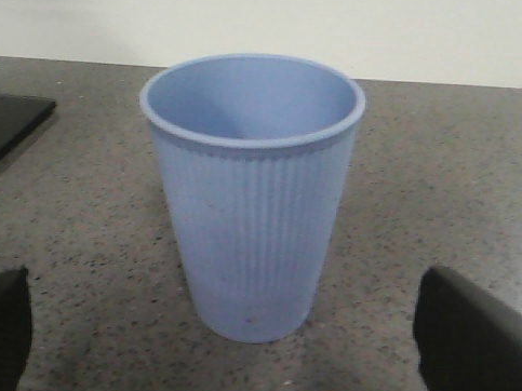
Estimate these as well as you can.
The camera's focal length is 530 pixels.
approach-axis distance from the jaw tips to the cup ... 5.7 cm.
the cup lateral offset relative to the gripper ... Right 0.8 cm.
